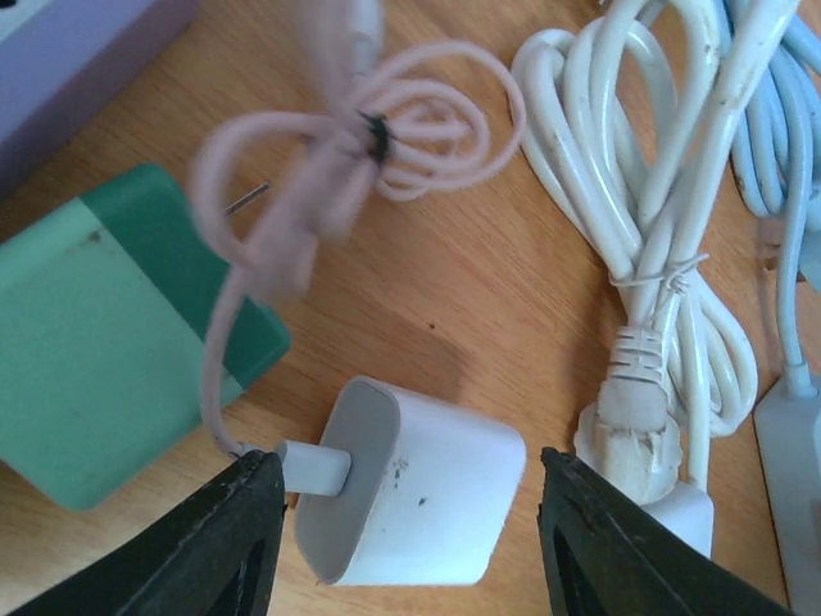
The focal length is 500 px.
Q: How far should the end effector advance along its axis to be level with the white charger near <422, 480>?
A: 6 mm.
